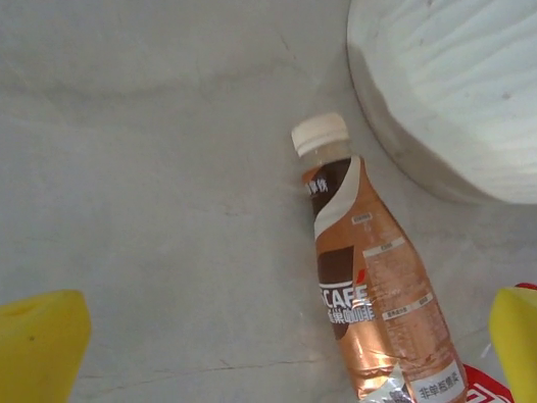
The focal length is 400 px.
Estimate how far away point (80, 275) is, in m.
0.184
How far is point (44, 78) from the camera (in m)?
0.192
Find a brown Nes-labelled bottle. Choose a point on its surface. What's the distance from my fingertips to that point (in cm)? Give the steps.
Where the fingertips would meet: pixel (288, 311), depth ≈ 9.3 cm
Brown Nes-labelled bottle: pixel (391, 334), depth ≈ 19.5 cm
Forward = object depth − fingertip depth = 19.5 − 9.3 = 10.2 cm
Right of the fingertips ≈ 5.1 cm
Down from the fingertips ≈ 5.0 cm
Straight-line distance = √(forward² + right² + down²) = √(10.2² + 5.1² + 5.0²) = 12.5 cm
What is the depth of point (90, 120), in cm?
19.8
